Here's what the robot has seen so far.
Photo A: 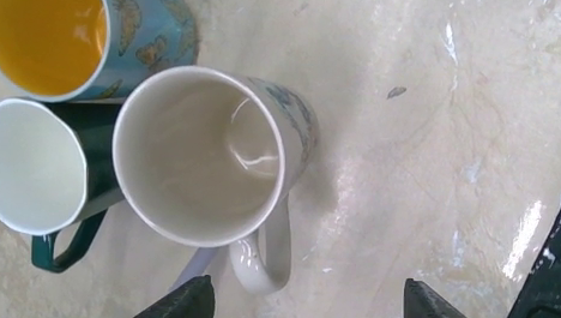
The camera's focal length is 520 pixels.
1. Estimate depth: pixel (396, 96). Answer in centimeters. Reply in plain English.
Around 37.0 centimeters.
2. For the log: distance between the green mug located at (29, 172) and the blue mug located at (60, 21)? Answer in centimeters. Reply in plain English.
Estimated: 9.7 centimeters.
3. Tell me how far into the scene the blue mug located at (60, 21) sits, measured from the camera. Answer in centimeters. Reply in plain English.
It's about 34.6 centimeters away.
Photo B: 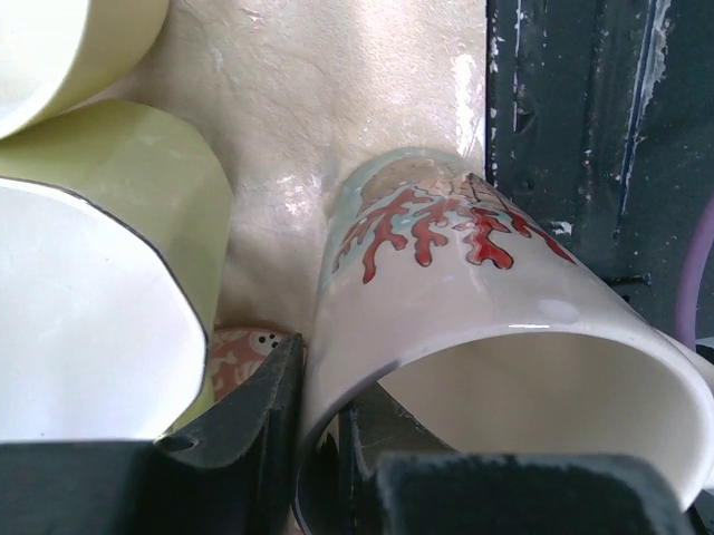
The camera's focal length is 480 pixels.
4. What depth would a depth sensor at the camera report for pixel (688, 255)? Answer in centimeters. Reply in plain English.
It's roughly 23.6 centimeters from the lens.
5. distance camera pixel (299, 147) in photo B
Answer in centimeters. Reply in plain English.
It's about 20.2 centimeters away.
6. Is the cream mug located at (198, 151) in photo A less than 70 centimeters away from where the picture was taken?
yes
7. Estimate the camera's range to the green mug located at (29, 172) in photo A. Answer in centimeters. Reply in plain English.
The depth is 34.2 centimeters.
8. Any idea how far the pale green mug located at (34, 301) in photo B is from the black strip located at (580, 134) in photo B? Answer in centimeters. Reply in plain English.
Somewhere around 20.9 centimeters.
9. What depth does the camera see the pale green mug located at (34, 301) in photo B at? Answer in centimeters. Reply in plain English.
About 12.5 centimeters from the camera.
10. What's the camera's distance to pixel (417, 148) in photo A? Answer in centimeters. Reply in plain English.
It's roughly 37.1 centimeters from the lens.
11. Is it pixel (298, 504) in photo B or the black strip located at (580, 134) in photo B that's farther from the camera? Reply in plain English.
The black strip located at (580, 134) in photo B lies farther out.
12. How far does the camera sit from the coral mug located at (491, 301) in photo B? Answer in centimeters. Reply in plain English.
Approximately 9.4 centimeters.
